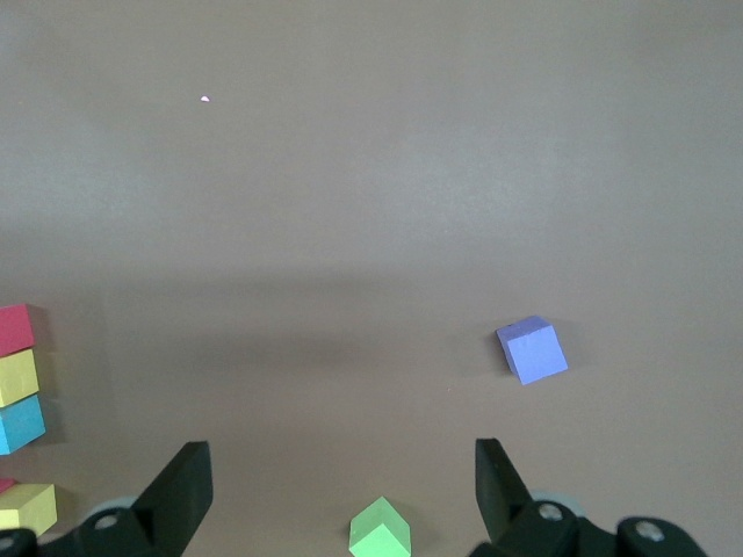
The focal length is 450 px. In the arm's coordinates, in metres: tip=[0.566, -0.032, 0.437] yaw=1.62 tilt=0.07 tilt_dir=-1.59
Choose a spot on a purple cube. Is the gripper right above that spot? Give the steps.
Purple cube: pixel (535, 356)
Where the gripper would land: (386, 288)
Gap right in the image ≈ 0.181 m
Gap up in the image ≈ -0.077 m
Image right, in the arm's axes = (cos(yaw), sin(yaw)) = (cos(1.62), sin(1.62)) = (-0.049, 0.999)
Image up, in the arm's axes = (-sin(yaw), cos(yaw)) = (-0.999, -0.049)
Move = gap right · image right + gap up · image up = 0.181 · (-0.049, 0.999) + (-0.077) · (-0.999, -0.049) = (0.068, 0.185) m
Goal = tip + move = (0.566, -0.032) + (0.068, 0.185) = (0.634, 0.153) m
Length of the move = √(0.068² + 0.185²) = 0.197 m
Lined up (within 0.02 m)? 0.197 ≥ 0.02, so no
